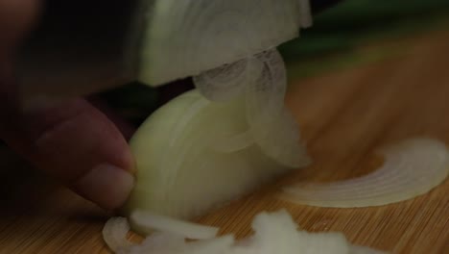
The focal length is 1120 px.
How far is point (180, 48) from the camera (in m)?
0.269
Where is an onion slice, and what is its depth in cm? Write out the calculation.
Location: (273, 113)
Endpoints: (260, 53), (286, 165)
Size in pixels = sqrt((286 - 260)^2 + (165 - 53)^2) = 115 px
True size ≈ 3.0 cm
Depth = focal length * true size / size in pixels = 1120 * 3.0 / 115 = 29.2 cm
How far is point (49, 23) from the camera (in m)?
0.250
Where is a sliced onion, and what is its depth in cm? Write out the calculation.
Location: (198, 158)
Endpoints: (136, 173), (294, 137)
Size in pixels = sqrt((294 - 136)^2 + (173 - 137)^2) = 162 px
True size ≈ 4.1 cm
Depth = focal length * true size / size in pixels = 1120 * 4.1 / 162 = 28.3 cm
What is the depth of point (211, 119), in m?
0.288
